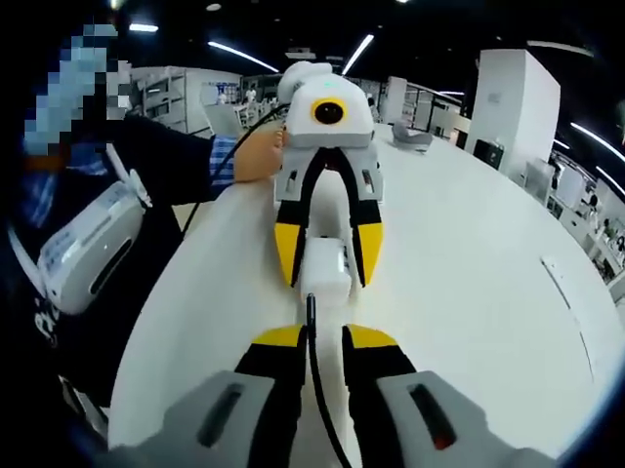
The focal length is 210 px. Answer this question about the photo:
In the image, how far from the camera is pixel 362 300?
6.53 inches

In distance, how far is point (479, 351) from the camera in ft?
0.391

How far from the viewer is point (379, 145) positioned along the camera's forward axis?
2.280 feet

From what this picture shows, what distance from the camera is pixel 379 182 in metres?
0.175

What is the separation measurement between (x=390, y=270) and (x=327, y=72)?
0.205 metres

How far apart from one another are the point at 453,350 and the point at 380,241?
114mm

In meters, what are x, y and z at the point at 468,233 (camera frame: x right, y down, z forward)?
(0.225, -0.006, 0.265)

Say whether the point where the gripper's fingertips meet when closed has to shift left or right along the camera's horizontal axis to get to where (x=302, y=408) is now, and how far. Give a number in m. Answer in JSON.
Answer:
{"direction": "left", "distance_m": 0.025}

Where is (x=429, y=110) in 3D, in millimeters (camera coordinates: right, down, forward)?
(3307, -3984, 4957)

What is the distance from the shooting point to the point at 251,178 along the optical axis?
13.21 inches

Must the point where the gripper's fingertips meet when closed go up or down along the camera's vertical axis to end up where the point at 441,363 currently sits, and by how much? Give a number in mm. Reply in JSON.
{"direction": "down", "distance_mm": 42}

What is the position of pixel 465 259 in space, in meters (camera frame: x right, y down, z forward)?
(0.179, 0.029, 0.215)

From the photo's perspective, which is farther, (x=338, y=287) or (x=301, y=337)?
(x=338, y=287)

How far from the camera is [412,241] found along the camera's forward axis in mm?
237

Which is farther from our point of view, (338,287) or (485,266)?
(485,266)

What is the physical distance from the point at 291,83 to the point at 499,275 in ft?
1.073

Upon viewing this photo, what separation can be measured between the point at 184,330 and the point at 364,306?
15.1cm

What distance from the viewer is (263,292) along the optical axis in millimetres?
164

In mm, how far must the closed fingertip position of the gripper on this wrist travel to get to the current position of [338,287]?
24

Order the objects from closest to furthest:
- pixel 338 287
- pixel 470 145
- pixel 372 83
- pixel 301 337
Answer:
pixel 301 337 → pixel 338 287 → pixel 470 145 → pixel 372 83

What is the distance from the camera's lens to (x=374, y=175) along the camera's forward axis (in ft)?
0.579

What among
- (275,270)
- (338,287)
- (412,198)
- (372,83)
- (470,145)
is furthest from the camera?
(372,83)

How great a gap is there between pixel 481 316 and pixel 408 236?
0.134m

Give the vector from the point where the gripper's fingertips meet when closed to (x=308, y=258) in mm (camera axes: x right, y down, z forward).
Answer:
(-23, -39, 25)

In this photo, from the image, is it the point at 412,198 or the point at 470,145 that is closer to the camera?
the point at 412,198

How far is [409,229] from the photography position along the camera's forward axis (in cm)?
25.8

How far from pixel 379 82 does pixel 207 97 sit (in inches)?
192.25
